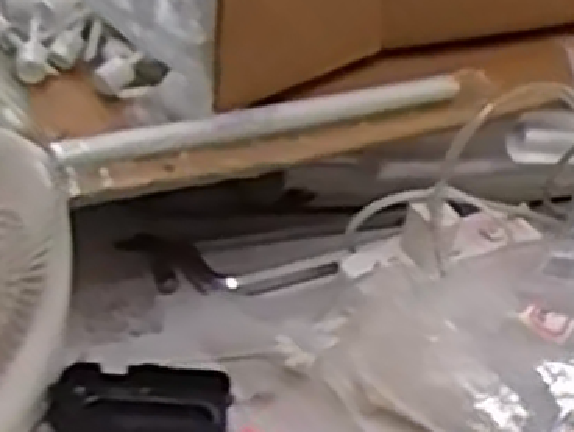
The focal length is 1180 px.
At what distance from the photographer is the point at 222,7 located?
0.779 meters

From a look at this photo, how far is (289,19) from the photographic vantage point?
0.828 metres

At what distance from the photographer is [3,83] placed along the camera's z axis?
0.841m

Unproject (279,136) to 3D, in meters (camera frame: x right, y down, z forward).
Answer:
(-0.005, -0.054, 0.806)

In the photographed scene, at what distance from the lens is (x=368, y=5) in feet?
2.856

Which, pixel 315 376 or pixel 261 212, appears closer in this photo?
pixel 315 376

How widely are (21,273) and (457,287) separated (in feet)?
0.897

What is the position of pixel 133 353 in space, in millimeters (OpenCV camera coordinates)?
(-104, 93, 796)

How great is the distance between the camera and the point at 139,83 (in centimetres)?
83.4

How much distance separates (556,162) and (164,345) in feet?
1.128

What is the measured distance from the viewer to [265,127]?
0.802 metres

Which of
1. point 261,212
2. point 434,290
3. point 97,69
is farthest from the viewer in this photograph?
point 261,212

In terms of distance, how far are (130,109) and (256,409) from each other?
8.98 inches

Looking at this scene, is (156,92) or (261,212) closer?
(156,92)

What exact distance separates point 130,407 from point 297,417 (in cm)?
10.7

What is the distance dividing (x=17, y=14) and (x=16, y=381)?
0.304 m

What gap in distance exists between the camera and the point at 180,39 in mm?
806

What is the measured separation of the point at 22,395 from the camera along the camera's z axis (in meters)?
0.720

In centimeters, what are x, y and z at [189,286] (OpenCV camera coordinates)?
(-7.1, 5.1, 85.6)

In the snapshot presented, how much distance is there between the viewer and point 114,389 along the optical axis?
74.0cm

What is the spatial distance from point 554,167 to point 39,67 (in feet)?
1.303

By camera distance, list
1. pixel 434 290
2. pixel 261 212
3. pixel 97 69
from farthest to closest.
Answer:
pixel 261 212
pixel 97 69
pixel 434 290

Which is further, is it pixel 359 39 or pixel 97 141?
pixel 359 39
